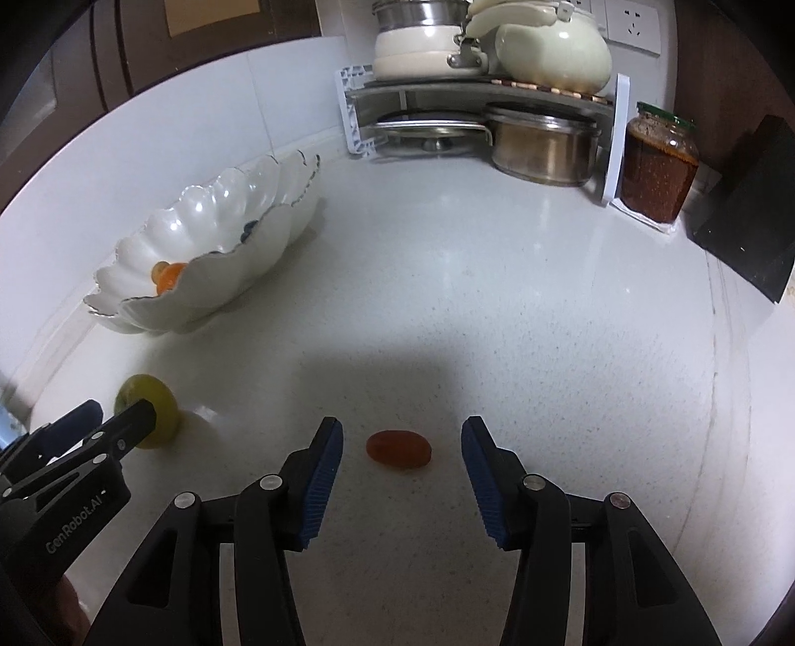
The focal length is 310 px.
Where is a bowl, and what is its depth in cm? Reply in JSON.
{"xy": [224, 293], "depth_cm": 19.6}
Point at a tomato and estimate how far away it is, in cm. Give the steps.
Position in the image: (399, 448)
Edges: (365, 450), (432, 450)
Size in the image = 432 - 365 = 67 px
Real size ≈ 3.1 cm
Depth = focal length * real size / size in the image = 310 * 3.1 / 67 = 14.3 cm
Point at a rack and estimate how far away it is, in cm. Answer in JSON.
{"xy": [614, 149], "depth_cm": 21.7}
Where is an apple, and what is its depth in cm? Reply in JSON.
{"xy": [146, 393], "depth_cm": 13.4}
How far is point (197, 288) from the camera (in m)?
0.172
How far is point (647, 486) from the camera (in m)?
0.107
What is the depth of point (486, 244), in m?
0.246
